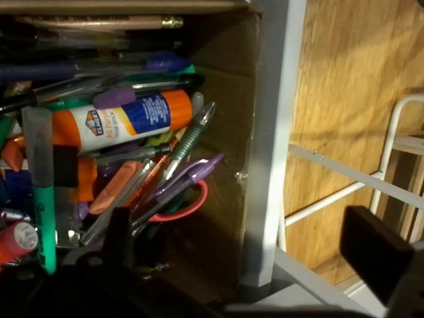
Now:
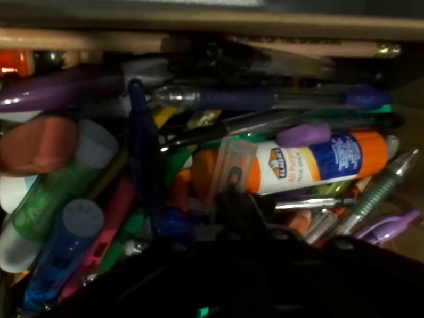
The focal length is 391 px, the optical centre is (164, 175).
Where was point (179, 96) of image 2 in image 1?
out of view
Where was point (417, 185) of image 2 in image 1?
[217, 131]
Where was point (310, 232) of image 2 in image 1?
[136, 179]
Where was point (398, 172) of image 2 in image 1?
[202, 122]
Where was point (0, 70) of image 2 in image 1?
out of view
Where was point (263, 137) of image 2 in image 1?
[85, 101]
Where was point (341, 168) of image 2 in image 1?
[152, 122]
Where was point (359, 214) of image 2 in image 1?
[177, 160]
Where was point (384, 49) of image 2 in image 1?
[169, 21]
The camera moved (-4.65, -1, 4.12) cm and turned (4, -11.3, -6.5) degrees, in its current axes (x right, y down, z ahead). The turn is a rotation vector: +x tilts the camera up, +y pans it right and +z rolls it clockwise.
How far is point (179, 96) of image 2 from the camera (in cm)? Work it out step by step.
Same point in image 1: out of view, so can't triangulate
Depth ~ 14.9 cm
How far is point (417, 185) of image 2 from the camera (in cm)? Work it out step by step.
Same point in image 1: (217, 131)
Lens distortion: small
Corrected for the turn = (217, 131) rotated by (-4, 11.3, 6.5) degrees = (302, 168)
Parallax in x = 302 - 417 = -115 px
Pixels from centre = 302 - 164 = 138 px
Depth = (focal length * move right - pixels from centre * move ahead) / parallax = (391 * (-4.65) - 138 * 4.12) / (-115) = (-1818.15 - 568.56) / (-115) = -2386.71 / (-115) = 20.8 cm
